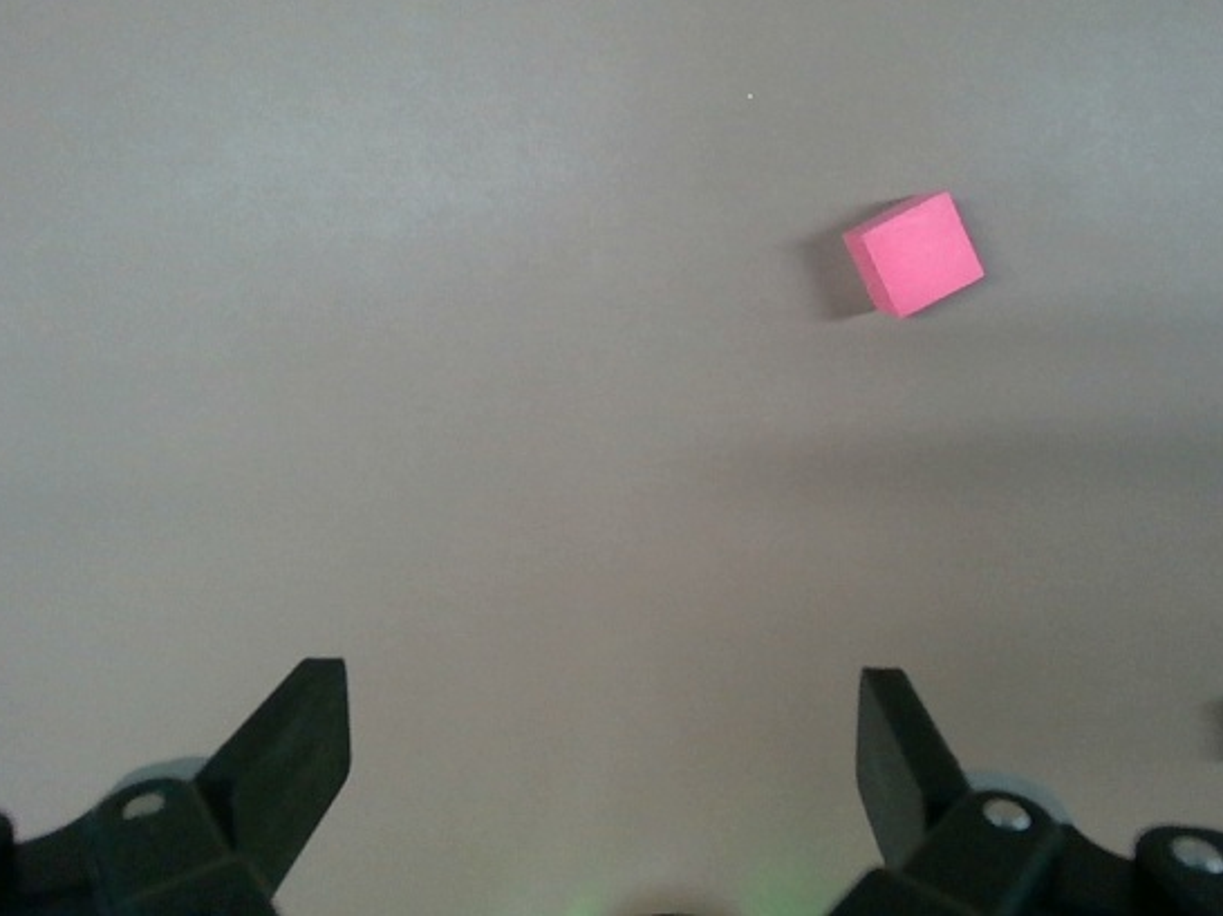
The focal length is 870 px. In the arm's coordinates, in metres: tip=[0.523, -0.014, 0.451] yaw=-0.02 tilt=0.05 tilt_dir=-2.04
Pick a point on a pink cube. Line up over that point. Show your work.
Pink cube: pixel (912, 254)
Where the gripper would land: (660, 388)
Gap right in the image ≈ 0.160 m
Gap up in the image ≈ 0.090 m
Image right, in the arm's axes = (cos(yaw), sin(yaw)) = (cos(-0.02), sin(-0.02)) = (1.000, -0.020)
Image up, in the arm's axes = (-sin(yaw), cos(yaw)) = (0.020, 1.000)
Move = gap right * image right + gap up * image up = 0.160 * (1.000, -0.020) + 0.090 * (0.020, 1.000) = (0.162, 0.087) m
Target = tip + move = (0.523, -0.014) + (0.162, 0.087) = (0.685, 0.073) m
Length of the move = sqrt(0.162^2 + 0.087^2) = 0.184 m
Lined up before moving (within 0.02 m)? 0.184 >= 0.02, so no
